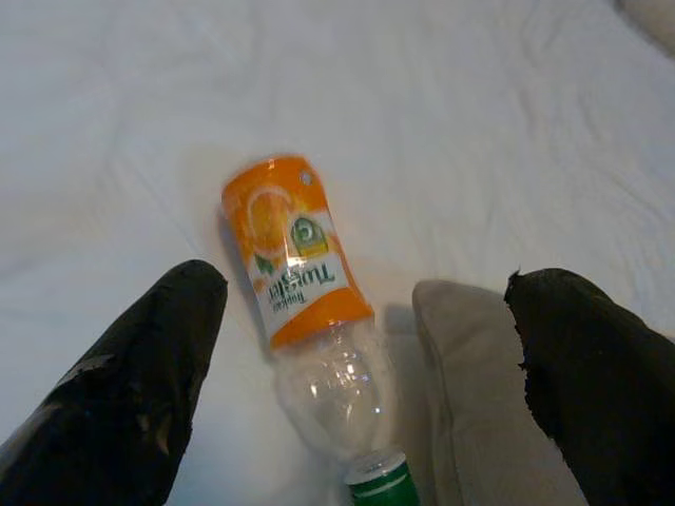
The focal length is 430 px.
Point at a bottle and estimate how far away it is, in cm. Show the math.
Position in the image: (335, 390)
Endpoints: (267, 337), (370, 307)
Size in the image = √((370 - 267)² + (337 - 307)²) = 107 px
True size ≈ 5.5 cm
Distance from the camera = focal length × true size / size in the image = 430 × 5.5 / 107 = 22.1 cm
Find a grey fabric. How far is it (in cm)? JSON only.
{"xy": [493, 455], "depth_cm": 16.6}
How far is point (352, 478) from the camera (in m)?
0.20
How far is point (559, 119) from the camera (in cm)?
48.7
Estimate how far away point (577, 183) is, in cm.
43.9
